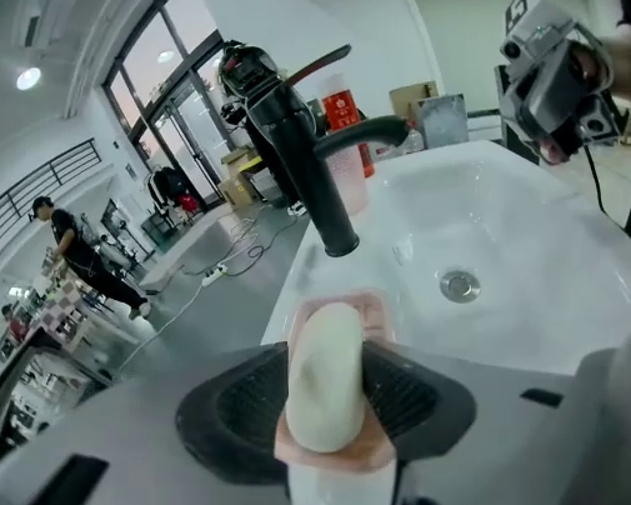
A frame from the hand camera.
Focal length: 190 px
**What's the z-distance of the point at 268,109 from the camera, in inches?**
roughly 5.2 in

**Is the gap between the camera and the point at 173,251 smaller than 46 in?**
no

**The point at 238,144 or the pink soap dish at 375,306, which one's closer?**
the pink soap dish at 375,306

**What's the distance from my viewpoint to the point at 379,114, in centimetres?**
roughly 206.3 cm

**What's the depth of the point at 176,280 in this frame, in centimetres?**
roughly 178.7 cm

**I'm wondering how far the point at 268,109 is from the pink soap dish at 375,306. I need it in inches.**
roughly 7.4 in

